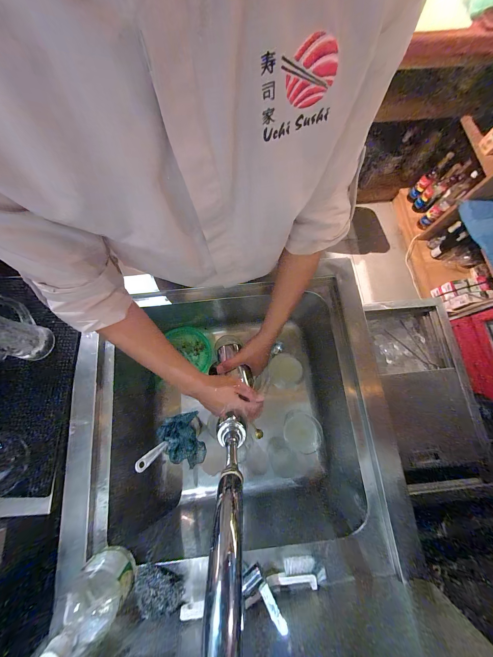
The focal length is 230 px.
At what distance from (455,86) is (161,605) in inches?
82.65

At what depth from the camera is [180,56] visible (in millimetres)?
141

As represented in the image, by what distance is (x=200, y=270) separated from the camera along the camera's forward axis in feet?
1.195

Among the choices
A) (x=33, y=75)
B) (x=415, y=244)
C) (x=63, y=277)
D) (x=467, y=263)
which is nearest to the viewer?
(x=33, y=75)

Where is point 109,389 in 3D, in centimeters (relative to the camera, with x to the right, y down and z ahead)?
(-29.2, 13.0, 48.2)

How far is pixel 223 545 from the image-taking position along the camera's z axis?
15.6cm

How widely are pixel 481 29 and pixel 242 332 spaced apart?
4.587 ft

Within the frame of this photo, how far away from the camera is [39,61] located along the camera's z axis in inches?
4.95

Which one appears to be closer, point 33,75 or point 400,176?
point 33,75

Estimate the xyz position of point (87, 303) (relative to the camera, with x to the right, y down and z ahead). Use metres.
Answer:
(-0.220, -0.034, 0.312)

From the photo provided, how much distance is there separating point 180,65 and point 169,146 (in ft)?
0.147

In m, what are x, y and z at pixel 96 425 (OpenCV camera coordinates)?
(-0.302, 0.196, 0.454)

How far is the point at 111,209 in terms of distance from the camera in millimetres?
213

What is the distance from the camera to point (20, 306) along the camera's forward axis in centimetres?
44.2

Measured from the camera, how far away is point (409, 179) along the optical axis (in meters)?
1.363

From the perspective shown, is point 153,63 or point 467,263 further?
point 467,263

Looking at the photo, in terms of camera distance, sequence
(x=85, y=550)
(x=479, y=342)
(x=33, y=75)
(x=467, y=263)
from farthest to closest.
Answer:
(x=467, y=263), (x=479, y=342), (x=85, y=550), (x=33, y=75)

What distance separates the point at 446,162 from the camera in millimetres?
1172

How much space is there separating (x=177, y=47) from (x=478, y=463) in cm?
100.1

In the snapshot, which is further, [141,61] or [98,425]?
[98,425]

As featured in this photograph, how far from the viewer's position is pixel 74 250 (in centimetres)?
25.2

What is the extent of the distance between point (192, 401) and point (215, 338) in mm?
217

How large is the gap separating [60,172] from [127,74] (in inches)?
3.36
